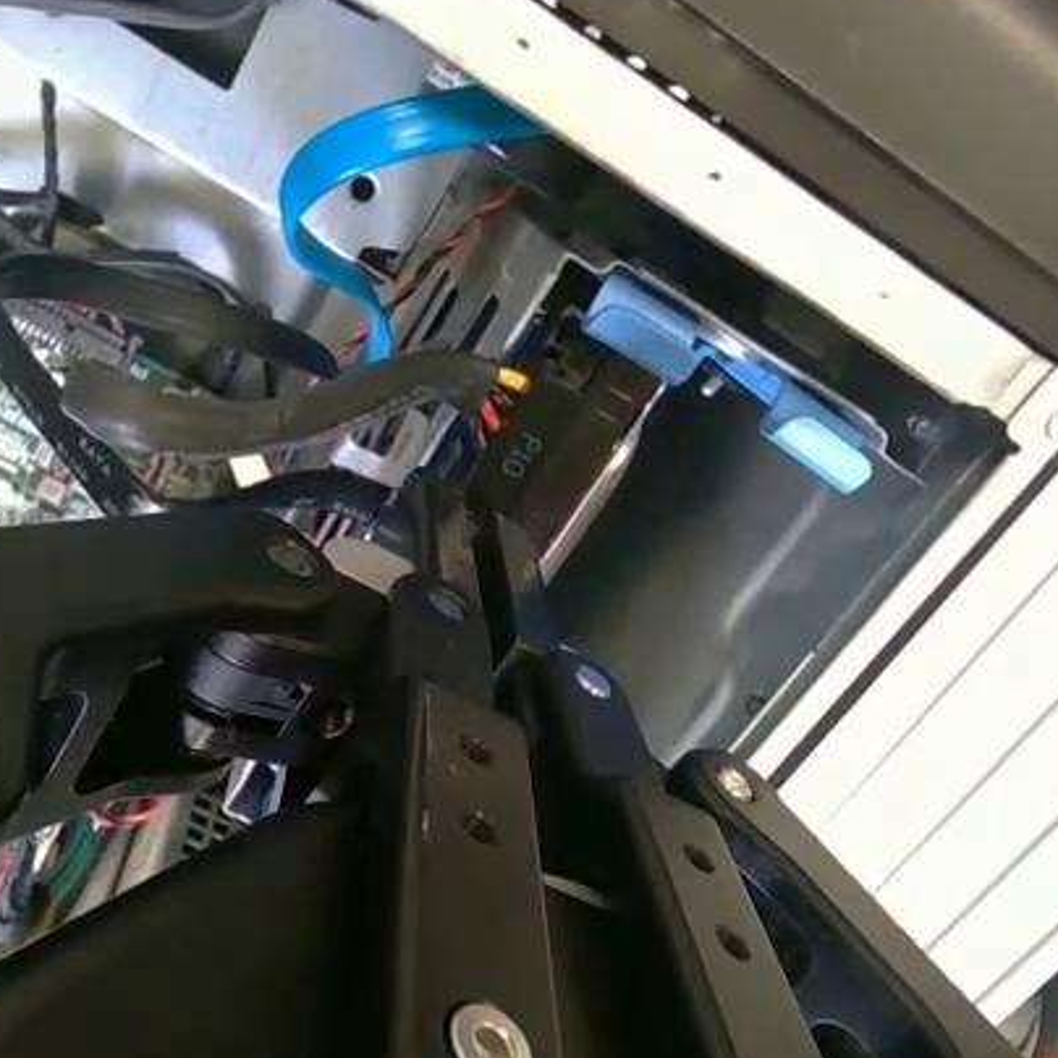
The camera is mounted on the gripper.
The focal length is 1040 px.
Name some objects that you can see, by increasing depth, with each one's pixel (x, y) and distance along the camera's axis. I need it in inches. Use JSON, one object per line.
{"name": "blue flat cable", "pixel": [381, 137], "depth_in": 5.2}
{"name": "black cable", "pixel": [137, 420], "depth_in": 5.5}
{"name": "blue plastic latch", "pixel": [632, 320], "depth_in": 5.8}
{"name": "black cable", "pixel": [415, 514], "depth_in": 5.8}

